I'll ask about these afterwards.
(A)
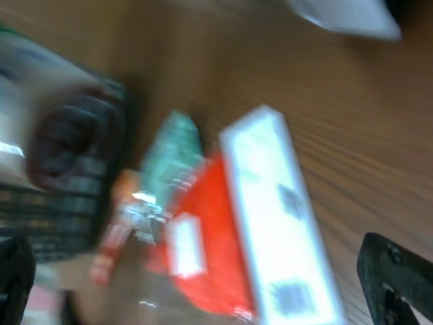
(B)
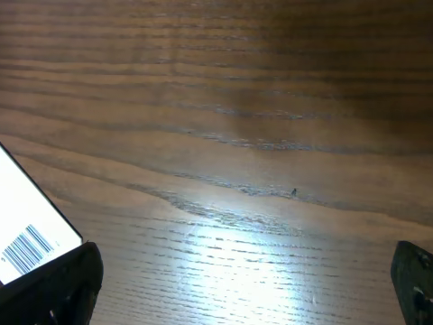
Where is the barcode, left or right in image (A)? Right.
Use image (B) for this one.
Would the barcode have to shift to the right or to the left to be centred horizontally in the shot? Right.
